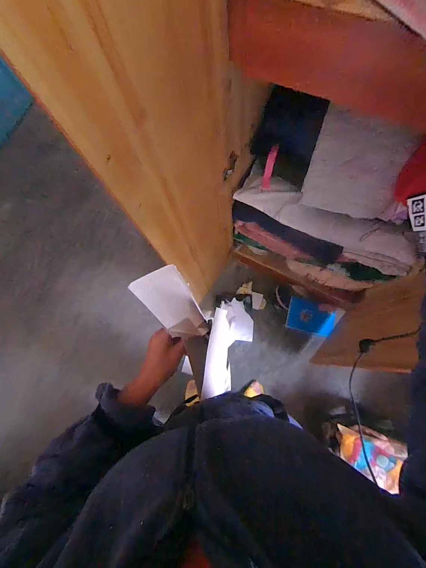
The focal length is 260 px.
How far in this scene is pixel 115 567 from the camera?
23.8cm

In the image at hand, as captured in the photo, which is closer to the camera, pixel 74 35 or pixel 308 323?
pixel 74 35

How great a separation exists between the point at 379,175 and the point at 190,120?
56.7 centimetres

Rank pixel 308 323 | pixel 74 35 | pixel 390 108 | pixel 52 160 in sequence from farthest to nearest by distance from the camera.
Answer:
pixel 308 323
pixel 390 108
pixel 52 160
pixel 74 35

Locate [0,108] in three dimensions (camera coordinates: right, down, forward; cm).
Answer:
(-21.9, -18.0, 26.7)

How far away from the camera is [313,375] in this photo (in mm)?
1249

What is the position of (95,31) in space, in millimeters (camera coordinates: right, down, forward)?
(-128, -276, 283)

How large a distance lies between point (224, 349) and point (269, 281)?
3.230ft

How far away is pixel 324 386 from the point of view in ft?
4.022

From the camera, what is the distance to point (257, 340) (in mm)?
1336

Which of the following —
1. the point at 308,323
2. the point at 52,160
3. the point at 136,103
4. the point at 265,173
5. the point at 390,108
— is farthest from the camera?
the point at 308,323

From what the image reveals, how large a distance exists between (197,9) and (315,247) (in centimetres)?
82.4

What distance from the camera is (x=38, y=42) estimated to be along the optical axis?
0.248 m

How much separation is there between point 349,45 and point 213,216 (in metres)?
0.535

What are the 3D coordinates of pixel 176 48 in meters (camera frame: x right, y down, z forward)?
(-0.055, -0.353, 0.388)

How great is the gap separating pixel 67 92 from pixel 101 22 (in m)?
0.083

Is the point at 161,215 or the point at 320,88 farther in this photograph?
the point at 320,88

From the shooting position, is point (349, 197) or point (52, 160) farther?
point (349, 197)

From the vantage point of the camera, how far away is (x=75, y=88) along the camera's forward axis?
294mm

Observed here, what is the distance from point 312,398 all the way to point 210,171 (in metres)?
1.115

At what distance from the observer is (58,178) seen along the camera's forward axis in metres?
0.349

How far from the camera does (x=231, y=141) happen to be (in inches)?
27.85

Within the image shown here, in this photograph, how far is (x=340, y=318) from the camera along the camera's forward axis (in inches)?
48.85
